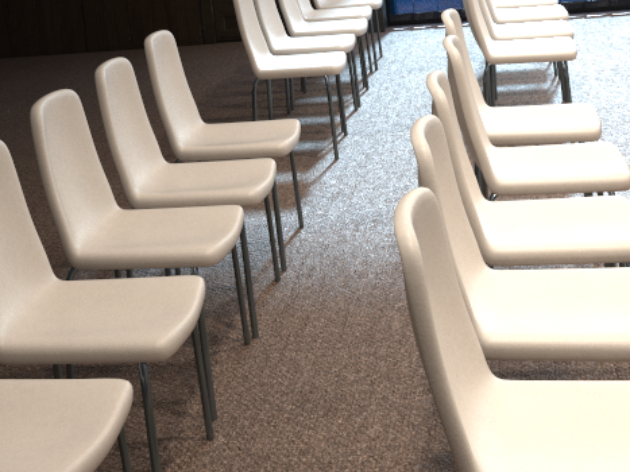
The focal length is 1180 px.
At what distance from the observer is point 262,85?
814 centimetres

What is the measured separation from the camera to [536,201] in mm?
3538

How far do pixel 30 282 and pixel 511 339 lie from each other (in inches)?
49.7

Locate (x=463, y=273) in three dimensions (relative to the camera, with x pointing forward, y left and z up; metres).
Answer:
(2.91, -0.35, -0.08)

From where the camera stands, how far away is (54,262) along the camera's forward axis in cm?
491

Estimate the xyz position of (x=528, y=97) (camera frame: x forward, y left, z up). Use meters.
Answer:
(7.03, -1.26, 0.81)

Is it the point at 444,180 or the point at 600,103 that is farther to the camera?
the point at 600,103

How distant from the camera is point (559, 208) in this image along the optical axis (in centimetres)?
348

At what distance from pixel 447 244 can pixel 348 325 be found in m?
1.70

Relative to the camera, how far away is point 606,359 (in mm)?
2613

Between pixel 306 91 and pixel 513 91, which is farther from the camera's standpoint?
pixel 306 91

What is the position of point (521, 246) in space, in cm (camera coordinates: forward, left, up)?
(319, -54, -2)

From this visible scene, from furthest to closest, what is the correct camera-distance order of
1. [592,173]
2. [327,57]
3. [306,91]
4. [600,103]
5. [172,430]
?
[306,91] → [600,103] → [327,57] → [592,173] → [172,430]

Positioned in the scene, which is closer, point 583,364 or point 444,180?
point 444,180

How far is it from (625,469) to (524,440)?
202 mm

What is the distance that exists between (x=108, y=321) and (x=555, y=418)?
45.6 inches

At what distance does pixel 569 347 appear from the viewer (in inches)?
103

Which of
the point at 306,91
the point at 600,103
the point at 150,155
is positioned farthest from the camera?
the point at 306,91

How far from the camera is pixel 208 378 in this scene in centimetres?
345

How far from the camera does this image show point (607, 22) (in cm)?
939

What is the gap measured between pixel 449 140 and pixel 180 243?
0.86m

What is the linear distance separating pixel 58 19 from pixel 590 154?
7.23 m

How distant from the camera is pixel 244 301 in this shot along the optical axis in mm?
4319
